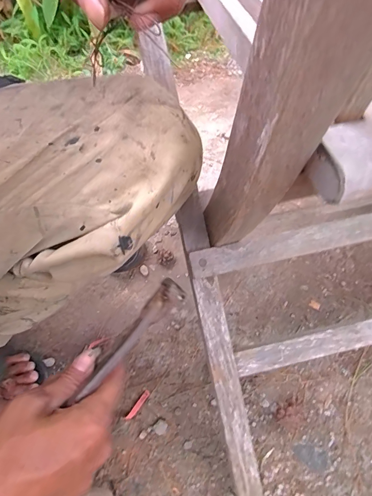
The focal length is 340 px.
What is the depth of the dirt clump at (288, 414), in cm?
45.7
